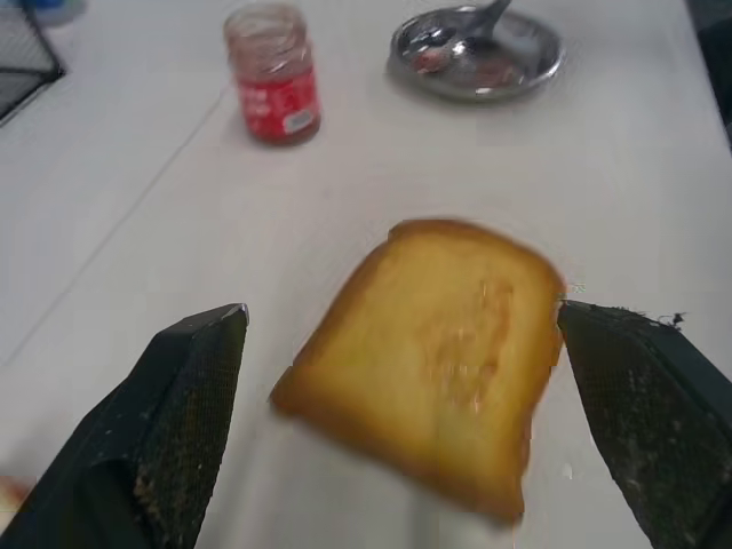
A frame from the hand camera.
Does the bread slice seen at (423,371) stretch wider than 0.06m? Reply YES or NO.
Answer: YES
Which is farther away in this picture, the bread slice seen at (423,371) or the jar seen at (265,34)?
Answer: Farther: the jar
